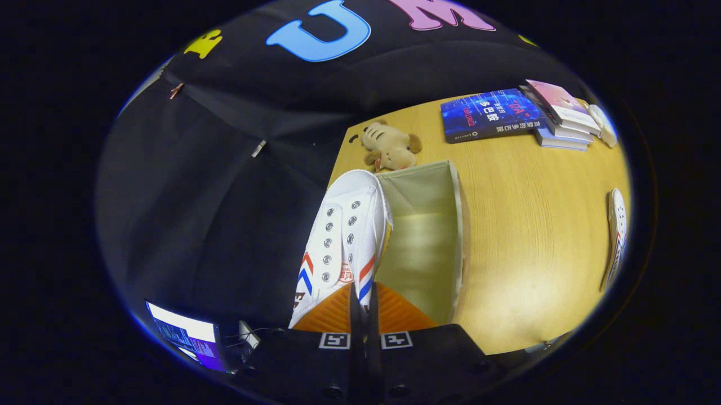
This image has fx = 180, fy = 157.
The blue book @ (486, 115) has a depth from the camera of 31 cm.
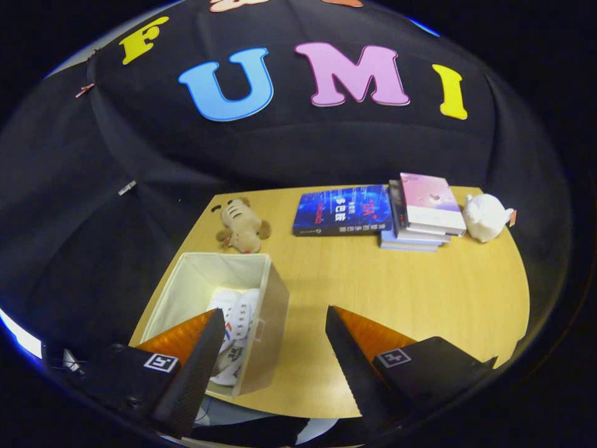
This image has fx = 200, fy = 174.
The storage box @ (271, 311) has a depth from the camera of 31 cm.
